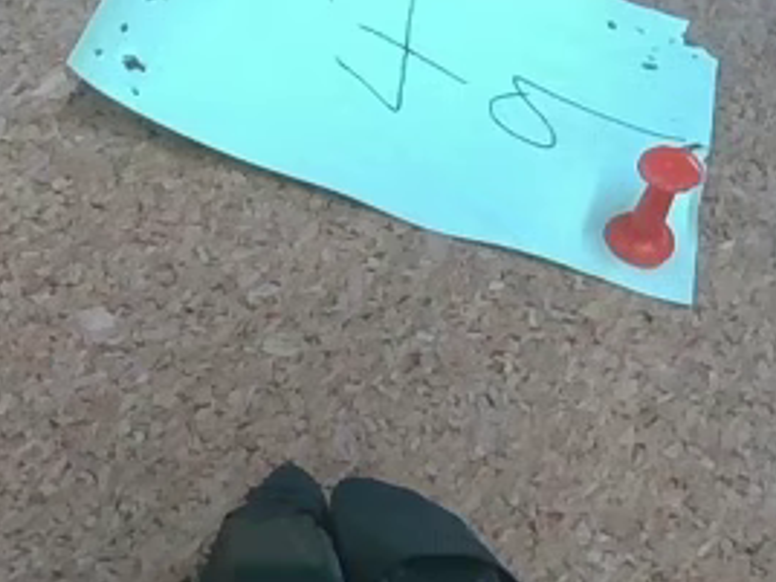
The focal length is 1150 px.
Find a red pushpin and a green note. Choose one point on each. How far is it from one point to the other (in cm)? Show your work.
Red pushpin: at (652, 204), depth ≈ 12.7 cm
Green note: at (392, 70), depth ≈ 14.3 cm
Difference across the image ≈ 3.3 cm
Depth difference = 14.3 - 12.7 = 1.6 cm
Straight-line distance = sqrt(difference across the image^2 + depth difference^2) = sqrt(3.3^2 + 1.6^2) = 3.7 cm
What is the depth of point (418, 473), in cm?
11.2
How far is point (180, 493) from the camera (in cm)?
10.8
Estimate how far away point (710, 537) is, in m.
0.111
